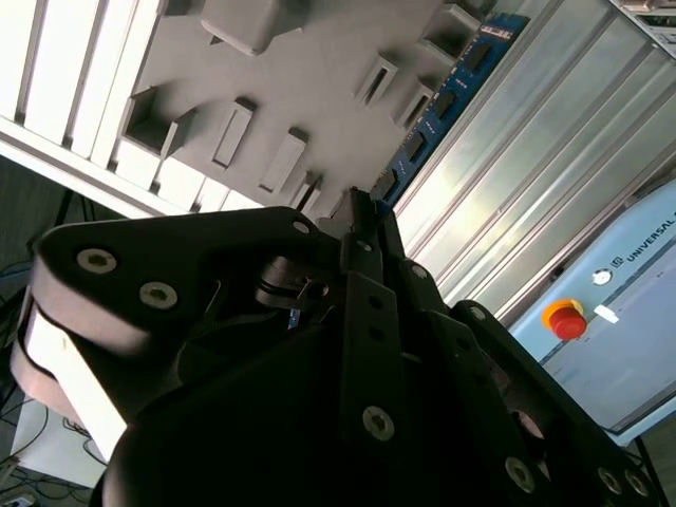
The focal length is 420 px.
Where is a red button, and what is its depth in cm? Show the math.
Position in the image: (568, 324)
Edge pixels: (556, 335), (579, 312)
Size in the image = √((579 − 556)² + (335 − 312)²) = 33 px
True size ≈ 2.8 cm
Distance from the camera = focal length × true size / size in the image = 420 × 2.8 / 33 = 35.6 cm
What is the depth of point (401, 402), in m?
0.074
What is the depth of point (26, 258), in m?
1.372
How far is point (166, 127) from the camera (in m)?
0.340
